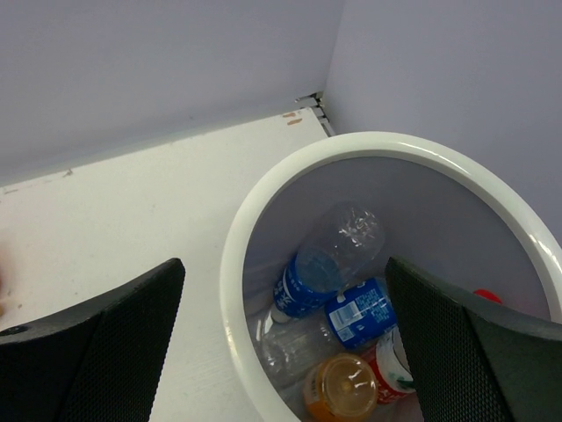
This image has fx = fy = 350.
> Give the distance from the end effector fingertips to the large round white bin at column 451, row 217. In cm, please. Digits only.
22.5
